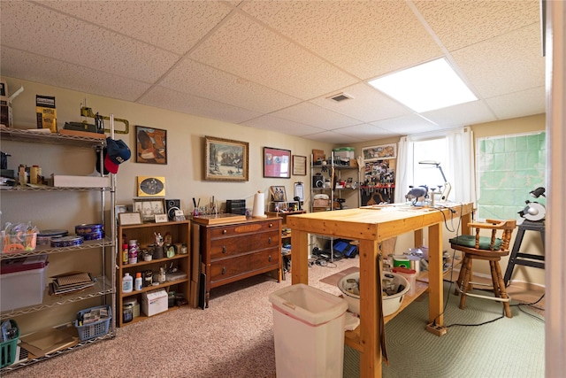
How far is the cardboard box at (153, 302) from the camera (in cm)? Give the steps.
Edges: (154, 290), (154, 315)
True span ≈ 25.2 cm
Span in the image = 315 - 290 = 25 px
Focal length ≈ 250 px
Depth = focal length × true span / span in the image = 250 × 25.2 / 25 = 252.0 cm
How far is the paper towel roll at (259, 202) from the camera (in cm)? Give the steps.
Edges: (259, 190), (259, 217)
True span ≈ 36.1 cm
Span in the image = 217 - 190 = 27 px
Depth = focal length × true span / span in the image = 250 × 36.1 / 27 = 334.3 cm
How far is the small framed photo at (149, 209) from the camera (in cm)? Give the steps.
Edges: (132, 210), (166, 210)
True span ≈ 35.5 cm
Span in the image = 166 - 132 = 34 px
Depth = focal length × true span / span in the image = 250 × 35.5 / 34 = 261.0 cm
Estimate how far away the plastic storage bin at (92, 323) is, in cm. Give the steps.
Edges: (74, 323), (110, 323)
True span ≈ 30.2 cm
Span in the image = 110 - 74 = 36 px
Depth = focal length × true span / span in the image = 250 × 30.2 / 36 = 209.7 cm
